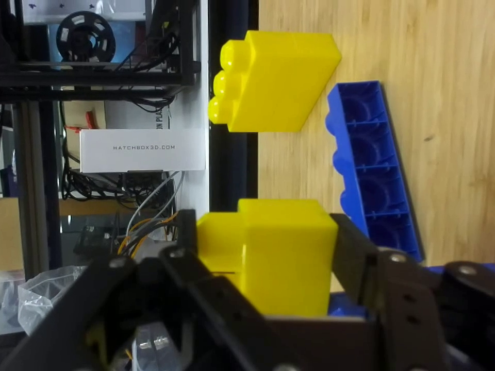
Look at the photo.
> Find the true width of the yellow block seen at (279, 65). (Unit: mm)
103 mm
